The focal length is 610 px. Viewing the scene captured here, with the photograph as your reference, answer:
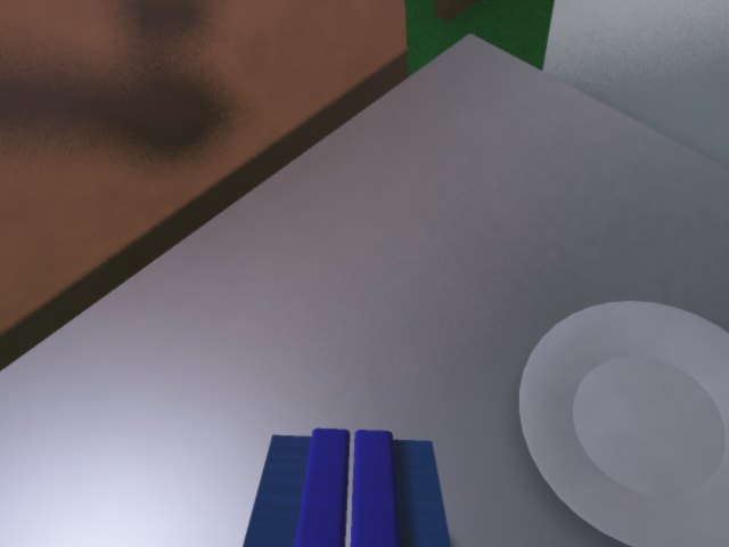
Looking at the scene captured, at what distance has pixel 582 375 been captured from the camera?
0.409 m

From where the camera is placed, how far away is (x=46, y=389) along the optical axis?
0.451 meters

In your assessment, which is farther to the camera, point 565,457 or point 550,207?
point 550,207

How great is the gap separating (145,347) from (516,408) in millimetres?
274

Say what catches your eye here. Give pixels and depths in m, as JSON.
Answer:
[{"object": "plate", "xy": [633, 422], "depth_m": 0.389}]

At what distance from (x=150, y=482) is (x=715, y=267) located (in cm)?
42.5

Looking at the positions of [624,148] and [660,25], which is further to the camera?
[660,25]

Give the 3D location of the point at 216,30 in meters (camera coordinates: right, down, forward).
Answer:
(-0.131, -0.216, 0.545)

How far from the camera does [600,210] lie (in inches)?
19.16

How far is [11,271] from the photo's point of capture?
54.6 cm

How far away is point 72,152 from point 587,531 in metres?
0.482

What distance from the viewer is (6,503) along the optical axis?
40.7 centimetres

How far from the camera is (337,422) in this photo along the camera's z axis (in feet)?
1.357

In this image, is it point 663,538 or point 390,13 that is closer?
point 663,538

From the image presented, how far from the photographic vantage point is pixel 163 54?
522 mm

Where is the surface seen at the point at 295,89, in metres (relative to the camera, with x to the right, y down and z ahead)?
(-0.074, -0.196, 0.654)

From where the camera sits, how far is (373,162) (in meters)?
0.540

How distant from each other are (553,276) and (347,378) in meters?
0.171
